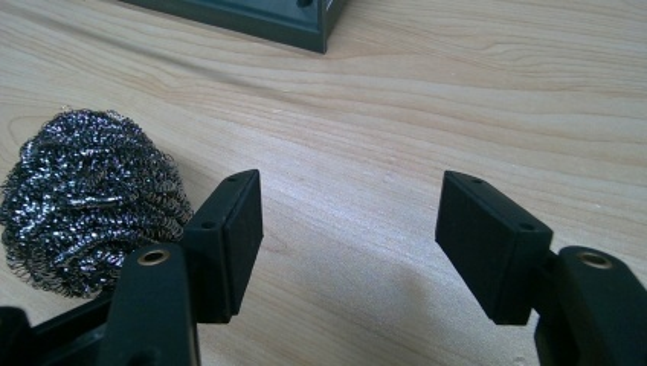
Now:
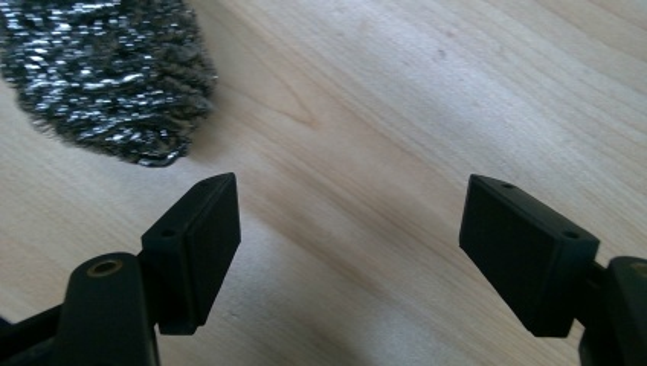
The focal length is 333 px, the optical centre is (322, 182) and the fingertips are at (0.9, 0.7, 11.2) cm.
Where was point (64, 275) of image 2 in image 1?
out of view
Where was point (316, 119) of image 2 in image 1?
[288, 246]
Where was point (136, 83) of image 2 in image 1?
[116, 204]
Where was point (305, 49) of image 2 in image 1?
[270, 192]
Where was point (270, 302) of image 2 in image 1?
out of view
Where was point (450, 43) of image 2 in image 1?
[394, 168]
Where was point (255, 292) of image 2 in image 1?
out of view
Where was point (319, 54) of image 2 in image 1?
[283, 193]
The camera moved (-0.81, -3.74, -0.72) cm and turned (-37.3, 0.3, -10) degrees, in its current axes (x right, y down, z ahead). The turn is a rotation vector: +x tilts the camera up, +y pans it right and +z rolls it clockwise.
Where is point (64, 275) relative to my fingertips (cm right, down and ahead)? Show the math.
In image 1: out of view, so can't triangulate
Estimated depth ≈ 13.2 cm
Right of the camera ≈ -10.4 cm
Down from the camera ≈ 3.7 cm
Offset = (right, down, depth) - fingertips = (-10.4, 3.7, 13.2) - (0.9, 0.7, 11.2) = (-11.3, 3.0, 2.0) cm
Would closing now pinch that exact spot? no
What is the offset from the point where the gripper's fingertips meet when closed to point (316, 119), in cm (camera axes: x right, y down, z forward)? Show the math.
In image 1: (288, 246)
Lens distortion: small
Without the rotation = (288, 246) rotated by (37.3, -0.3, 10) degrees = (292, 9)
Disparity in y = 9 - 119 = -110 px
Pixels from centre = 9 - 182 = -173 px
Depth = (focal length * move down - pixels from centre * move ahead) / disparity = (333 * (-3.74) - (-173) * (-0.72)) / (-110) = (-1245.42 - 124.56) / (-110) = -1369.98 / (-110) = 12.5 cm
Right of the camera = (x - centre x) * depth / focal length = (316 - 322) * 12.5 / 333 = -0.2 cm
Down from the camera = (y - centre y) * depth / focal length = (119 - 182) * 12.5 / 333 = -2.4 cm
Offset = (right, down, depth) - fingertips = (-0.2, -2.4, 12.5) - (0.9, 0.7, 11.2) = (-1.1, -3.1, 1.3) cm
Would closing now pinch that exact spot? no
